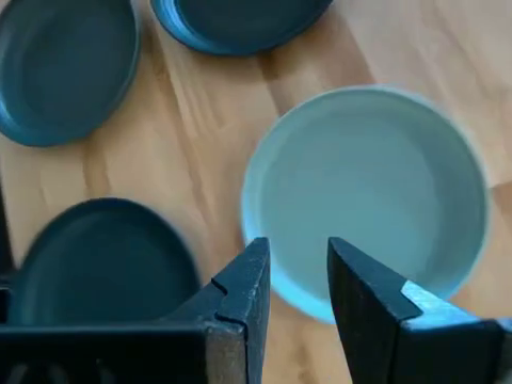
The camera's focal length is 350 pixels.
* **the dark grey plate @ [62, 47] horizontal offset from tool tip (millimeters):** left 242
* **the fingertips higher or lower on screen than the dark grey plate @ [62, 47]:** lower
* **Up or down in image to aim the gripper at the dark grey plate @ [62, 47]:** up
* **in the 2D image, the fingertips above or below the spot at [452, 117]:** below
